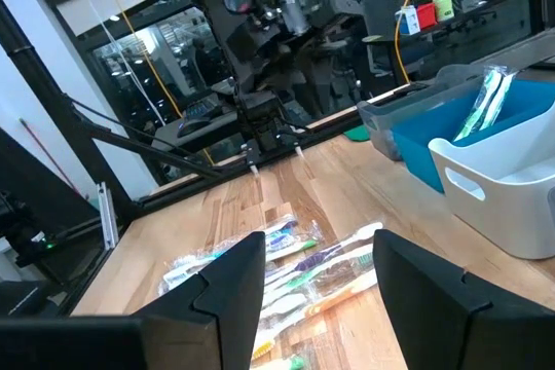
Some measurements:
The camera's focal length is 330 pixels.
**Suppose the gripper grabbed at its current spot and missed the toothbrush seen at (x=365, y=232); from the camera's view, was the miss to the left or right of the toothbrush seen at (x=365, y=232)?**
Left.

**Is nudging the toothbrush seen at (x=365, y=232) to the left in the camera frame the way to close the gap between it and the gripper?**
Yes.

